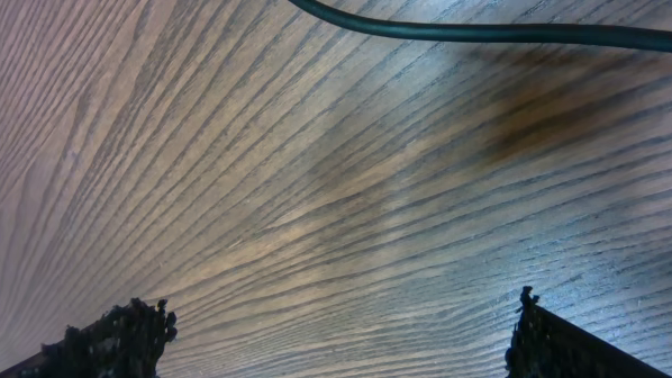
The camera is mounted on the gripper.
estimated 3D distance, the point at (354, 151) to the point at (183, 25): 10 cm.
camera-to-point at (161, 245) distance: 23 cm.
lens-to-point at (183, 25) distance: 17 cm.
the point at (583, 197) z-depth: 13 cm.
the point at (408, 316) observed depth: 17 cm.
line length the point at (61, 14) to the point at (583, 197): 26 cm.
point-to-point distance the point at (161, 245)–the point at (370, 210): 15 cm.
